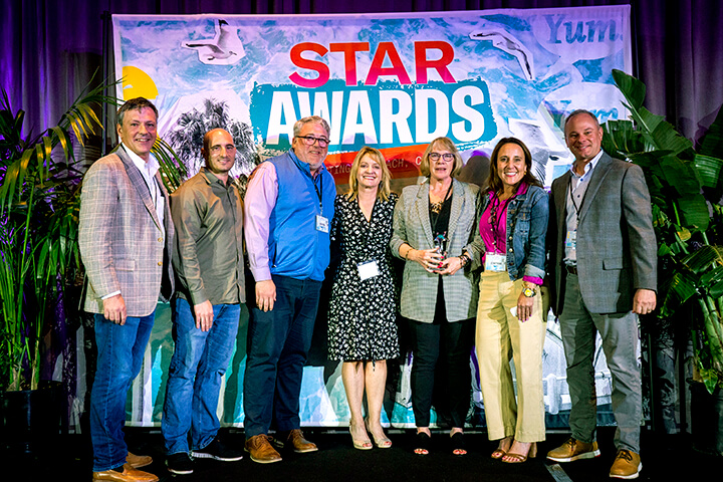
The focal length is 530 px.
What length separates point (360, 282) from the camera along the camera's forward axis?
3234 mm

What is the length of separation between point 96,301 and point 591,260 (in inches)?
99.7

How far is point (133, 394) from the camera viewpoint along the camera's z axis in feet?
12.2

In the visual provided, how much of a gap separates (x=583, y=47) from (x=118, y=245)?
10.9 ft

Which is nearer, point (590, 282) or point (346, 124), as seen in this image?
point (590, 282)

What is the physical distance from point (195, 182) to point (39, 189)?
104cm

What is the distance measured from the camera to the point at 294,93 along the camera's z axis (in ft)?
12.6

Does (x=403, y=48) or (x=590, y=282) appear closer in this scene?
(x=590, y=282)

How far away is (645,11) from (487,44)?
1190 mm

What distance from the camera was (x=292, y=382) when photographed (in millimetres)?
3303

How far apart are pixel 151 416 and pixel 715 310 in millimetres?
3712

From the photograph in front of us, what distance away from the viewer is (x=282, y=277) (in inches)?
124

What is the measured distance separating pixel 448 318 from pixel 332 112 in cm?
170

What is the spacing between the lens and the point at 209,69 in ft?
12.6

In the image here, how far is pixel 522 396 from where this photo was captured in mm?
2932

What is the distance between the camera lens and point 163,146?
374 centimetres

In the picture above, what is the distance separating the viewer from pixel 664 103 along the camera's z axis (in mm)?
3818

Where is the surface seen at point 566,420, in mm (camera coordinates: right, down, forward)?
(1427, 1246, 3688)

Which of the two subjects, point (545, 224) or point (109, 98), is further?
point (109, 98)

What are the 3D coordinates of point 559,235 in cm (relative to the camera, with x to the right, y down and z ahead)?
(112, -3, 299)

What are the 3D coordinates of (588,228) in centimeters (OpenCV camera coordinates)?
(122, -7, 286)
